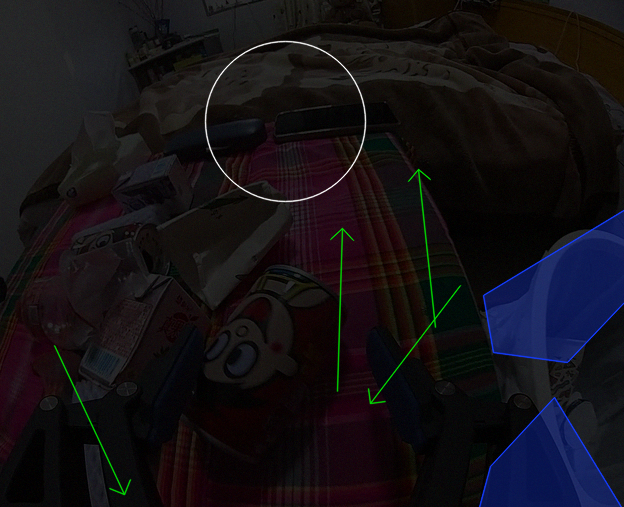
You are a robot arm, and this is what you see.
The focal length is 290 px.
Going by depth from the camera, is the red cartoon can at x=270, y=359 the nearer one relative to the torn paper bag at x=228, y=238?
yes
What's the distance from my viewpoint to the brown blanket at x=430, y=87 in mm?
507 mm
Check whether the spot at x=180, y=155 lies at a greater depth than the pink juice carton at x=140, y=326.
yes
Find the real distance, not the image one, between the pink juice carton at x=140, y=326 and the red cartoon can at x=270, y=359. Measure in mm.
69 mm
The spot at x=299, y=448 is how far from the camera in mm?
119 mm
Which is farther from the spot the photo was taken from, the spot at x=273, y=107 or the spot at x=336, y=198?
the spot at x=273, y=107
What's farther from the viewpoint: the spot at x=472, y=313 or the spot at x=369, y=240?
the spot at x=369, y=240
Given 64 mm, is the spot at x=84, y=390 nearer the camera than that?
no
